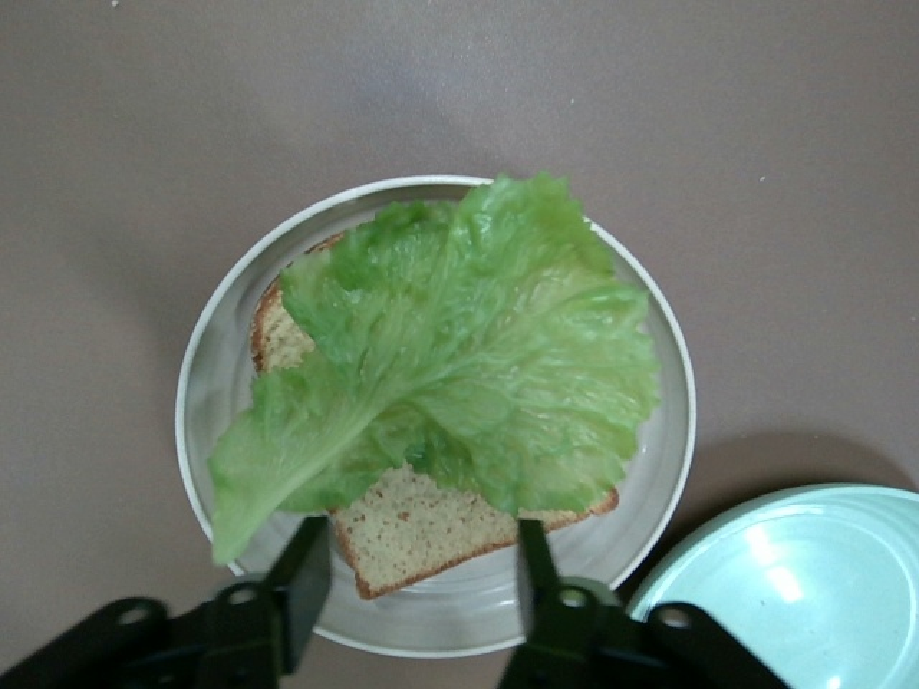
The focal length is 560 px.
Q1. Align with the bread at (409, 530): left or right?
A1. left

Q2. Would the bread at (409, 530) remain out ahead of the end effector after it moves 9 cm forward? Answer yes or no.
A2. no

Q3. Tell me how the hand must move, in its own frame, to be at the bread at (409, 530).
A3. 1.0 cm left, 2.2 cm down, 6.0 cm forward

